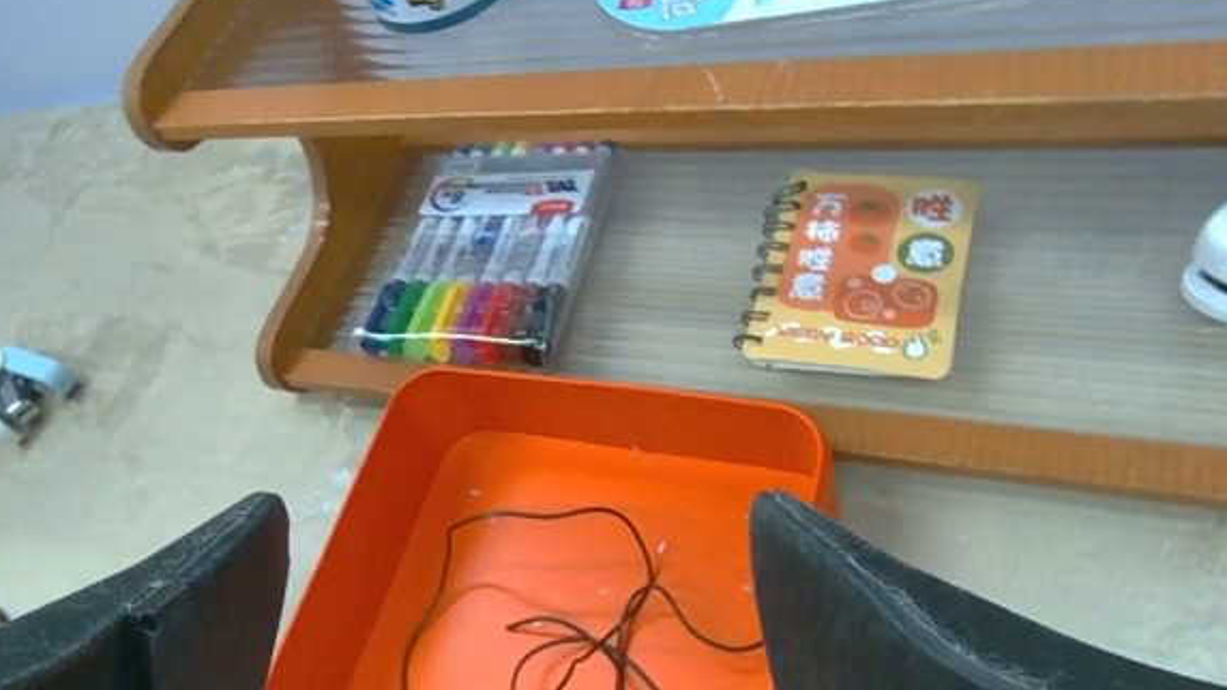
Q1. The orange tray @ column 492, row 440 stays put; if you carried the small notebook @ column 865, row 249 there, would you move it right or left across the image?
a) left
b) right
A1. a

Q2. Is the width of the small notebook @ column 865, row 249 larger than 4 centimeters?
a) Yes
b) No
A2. a

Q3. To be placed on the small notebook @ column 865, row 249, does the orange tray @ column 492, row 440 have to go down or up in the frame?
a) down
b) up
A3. b

